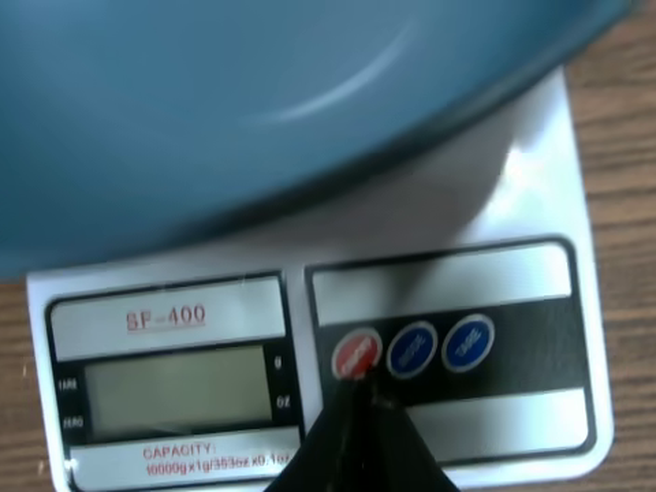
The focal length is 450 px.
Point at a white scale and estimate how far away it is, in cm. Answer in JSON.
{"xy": [425, 279], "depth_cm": 11.4}
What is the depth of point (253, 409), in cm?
11.7
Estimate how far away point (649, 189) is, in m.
0.13
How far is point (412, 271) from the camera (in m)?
0.11
